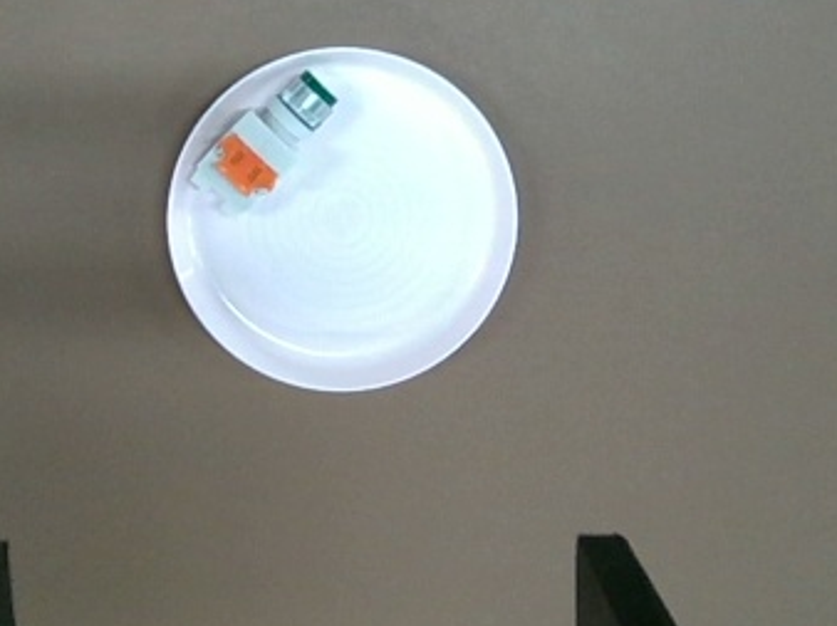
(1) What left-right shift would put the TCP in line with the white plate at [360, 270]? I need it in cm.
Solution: 1.6 cm right.
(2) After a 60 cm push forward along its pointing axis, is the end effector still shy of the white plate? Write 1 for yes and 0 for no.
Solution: 0
